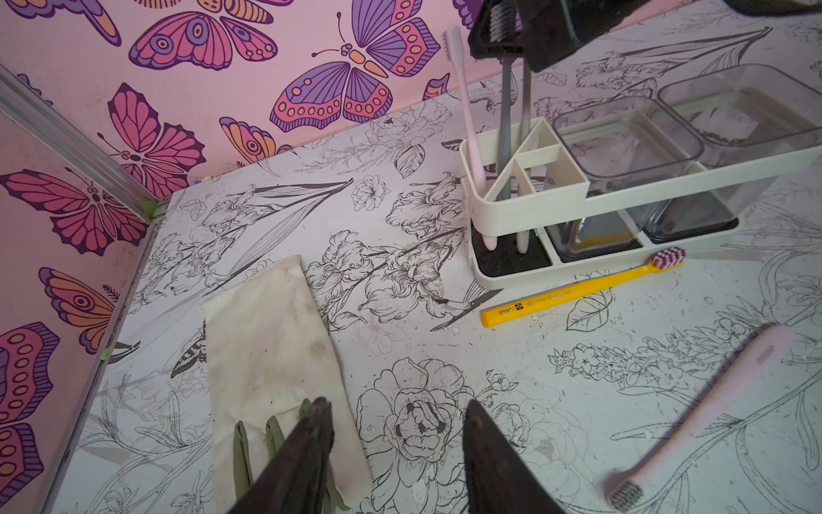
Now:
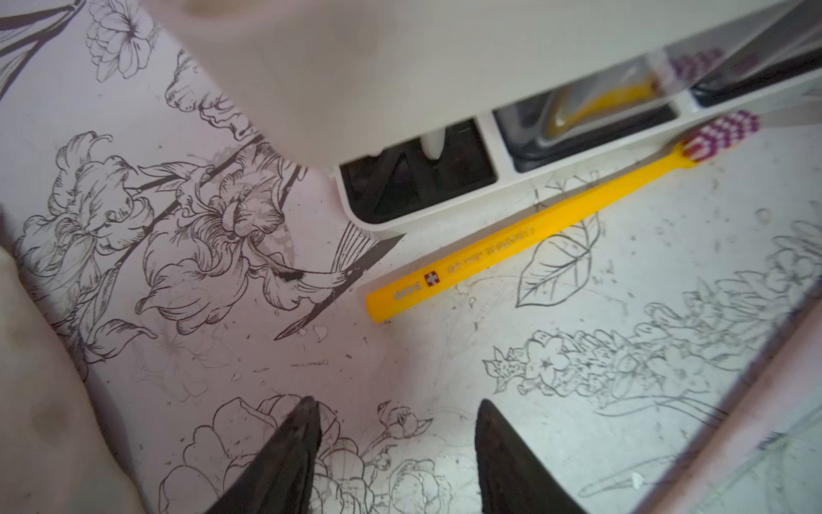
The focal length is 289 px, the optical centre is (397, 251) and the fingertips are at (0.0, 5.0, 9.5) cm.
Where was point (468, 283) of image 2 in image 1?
[538, 315]
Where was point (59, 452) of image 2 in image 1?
[319, 365]
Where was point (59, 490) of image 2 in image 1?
[315, 382]
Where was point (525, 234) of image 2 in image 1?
[570, 292]
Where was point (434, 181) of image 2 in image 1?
[521, 264]
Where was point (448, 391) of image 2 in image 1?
[527, 369]
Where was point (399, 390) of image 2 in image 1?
[498, 365]
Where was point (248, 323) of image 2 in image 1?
[417, 321]
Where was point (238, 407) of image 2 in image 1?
[407, 362]
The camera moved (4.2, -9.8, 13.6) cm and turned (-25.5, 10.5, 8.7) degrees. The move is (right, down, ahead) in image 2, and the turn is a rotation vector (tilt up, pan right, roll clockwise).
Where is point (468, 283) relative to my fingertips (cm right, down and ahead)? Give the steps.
In image 1: (538, 315)
Lens distortion: small
With the camera's turn undone = (538, 315) rotated by (25.5, -10.5, -8.7) degrees = (476, 167)
Shift in y = 167 − 283 = -116 px
Pixels from centre = 167 − 251 = -84 px
Depth = (focal length × move down − pixels from centre × move ahead) / shift = (289 × (-9.8) − (-84) × 13.6) / (-116) = (-2832.2 − (-1142.4)) / (-116) = -1689.8 / (-116) = 14.6 cm
Right of the camera = (x − centre x) × depth / focal length = (468 − 397) × 14.6 / 289 = 3.6 cm
Down from the camera = (y − centre y) × depth / focal length = (283 − 251) × 14.6 / 289 = 1.6 cm
From the fingertips = (right, down, depth) − fingertips = (3.6, 1.6, 14.6) − (0.0, 5.0, 9.5) = (3.6, -3.4, 5.1) cm
Would the fingertips close on that exact spot? no
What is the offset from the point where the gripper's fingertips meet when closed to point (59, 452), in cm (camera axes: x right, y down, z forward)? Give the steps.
In image 1: (319, 365)
Lens distortion: small
With the camera's turn undone = (319, 365) rotated by (25.5, -10.5, -8.7) degrees = (276, 248)
Shift in x = 276 − 59 = 217 px
Pixels from centre = 276 − 397 = -121 px
Depth = (focal length × move right − pixels from centre × move ahead) / shift = (289 × 4.2 − (-121) × 13.6) / 217 = (1213.8 − (-1645.6)) / 217 = 2859.4 / 217 = 13.2 cm
Right of the camera ≈ -15.5 cm
Down from the camera ≈ 8.7 cm
From the fingertips = (right, down, depth) − fingertips = (-15.5, 8.7, 13.2) − (0.0, 5.0, 9.5) = (-15.5, 3.7, 3.7) cm
Would the fingertips close on that exact spot? no
